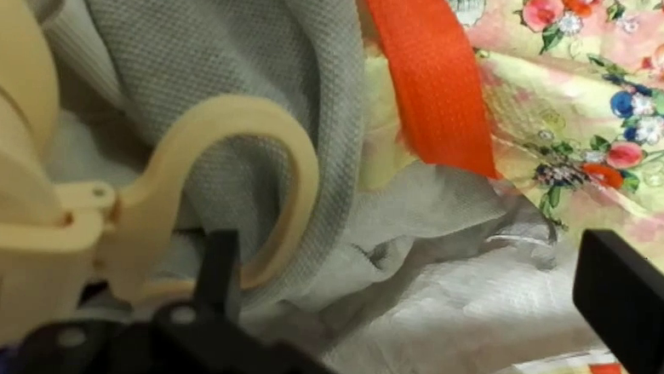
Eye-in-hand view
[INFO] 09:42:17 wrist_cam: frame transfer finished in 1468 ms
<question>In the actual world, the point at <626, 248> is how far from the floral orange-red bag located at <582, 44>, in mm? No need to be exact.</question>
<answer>192</answer>
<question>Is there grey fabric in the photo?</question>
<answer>Yes, there is grey fabric in the photo.</answer>
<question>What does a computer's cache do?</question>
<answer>A cache keeps recently or often used data close at hand so it can be fetched faster.</answer>
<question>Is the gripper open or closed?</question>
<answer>The gripper is open, with its black fingers spread apart.</answer>
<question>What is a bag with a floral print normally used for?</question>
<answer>Carrying things</answer>
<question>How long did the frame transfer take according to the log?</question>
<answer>The frame transfer took 1468 ms.</answer>
